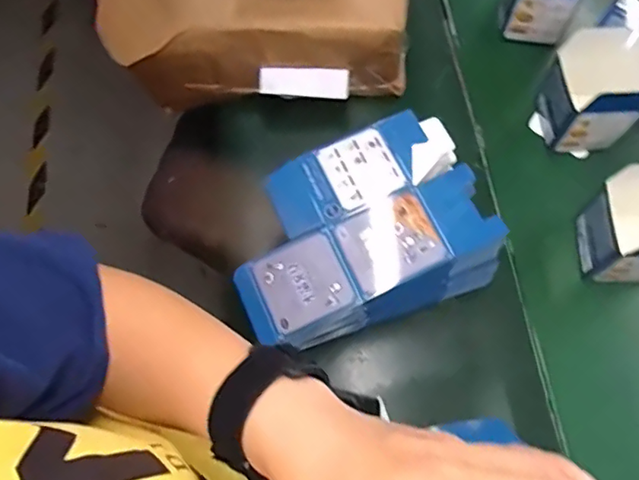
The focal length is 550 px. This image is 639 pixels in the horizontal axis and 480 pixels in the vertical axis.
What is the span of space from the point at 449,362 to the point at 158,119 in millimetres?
1183

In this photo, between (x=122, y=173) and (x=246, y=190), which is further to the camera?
(x=122, y=173)

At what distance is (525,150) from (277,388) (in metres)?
0.525

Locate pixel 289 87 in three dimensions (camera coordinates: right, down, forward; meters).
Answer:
(-0.033, -0.173, 0.628)

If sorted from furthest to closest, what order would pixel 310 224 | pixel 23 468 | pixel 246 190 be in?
pixel 246 190, pixel 310 224, pixel 23 468

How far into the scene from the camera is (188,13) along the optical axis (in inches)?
24.12

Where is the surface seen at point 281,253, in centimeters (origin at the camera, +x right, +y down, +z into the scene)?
(-3.4, 1.2, 50.4)

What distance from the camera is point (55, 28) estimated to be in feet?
5.053

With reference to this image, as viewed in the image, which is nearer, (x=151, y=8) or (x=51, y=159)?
(x=151, y=8)

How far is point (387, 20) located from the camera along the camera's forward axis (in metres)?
0.588

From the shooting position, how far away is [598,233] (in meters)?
0.557

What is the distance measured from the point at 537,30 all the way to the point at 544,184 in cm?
19.7

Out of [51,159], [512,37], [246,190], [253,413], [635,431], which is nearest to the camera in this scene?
[253,413]

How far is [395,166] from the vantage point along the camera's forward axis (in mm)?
519

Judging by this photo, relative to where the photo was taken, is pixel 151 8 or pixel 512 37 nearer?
pixel 151 8

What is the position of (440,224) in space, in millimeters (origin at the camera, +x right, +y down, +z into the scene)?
(113, -14, 500)

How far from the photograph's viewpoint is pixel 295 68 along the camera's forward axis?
2.037 feet

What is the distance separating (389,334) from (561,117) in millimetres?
312

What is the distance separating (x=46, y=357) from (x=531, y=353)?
46.2 cm

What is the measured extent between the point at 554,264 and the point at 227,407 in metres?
0.510

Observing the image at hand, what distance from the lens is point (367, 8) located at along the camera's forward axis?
599 millimetres

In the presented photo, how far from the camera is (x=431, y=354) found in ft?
1.926

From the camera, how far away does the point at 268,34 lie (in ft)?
1.937
